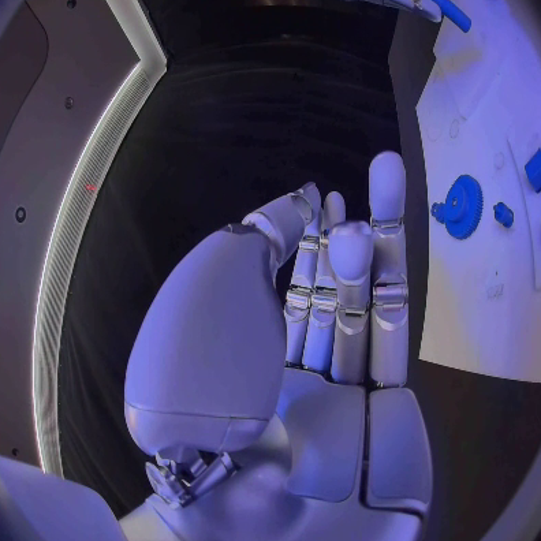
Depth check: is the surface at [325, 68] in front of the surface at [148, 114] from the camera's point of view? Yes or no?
Yes.
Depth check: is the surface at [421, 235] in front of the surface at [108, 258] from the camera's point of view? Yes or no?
Yes.
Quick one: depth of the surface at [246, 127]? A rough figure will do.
702 millimeters, roughly.
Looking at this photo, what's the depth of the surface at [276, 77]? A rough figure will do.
It's roughly 719 millimeters from the lens.
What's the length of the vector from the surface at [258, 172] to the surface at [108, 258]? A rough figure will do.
I'd say 877 millimeters.
